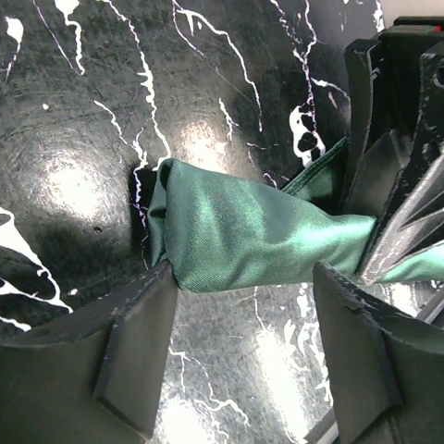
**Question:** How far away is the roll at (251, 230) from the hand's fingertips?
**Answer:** 1.7 centimeters.

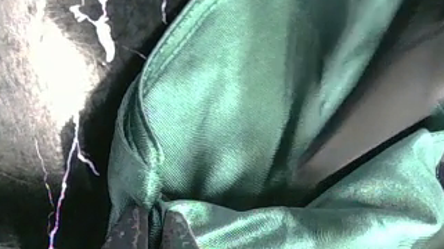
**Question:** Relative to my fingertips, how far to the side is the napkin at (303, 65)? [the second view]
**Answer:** 5.4 centimeters right.

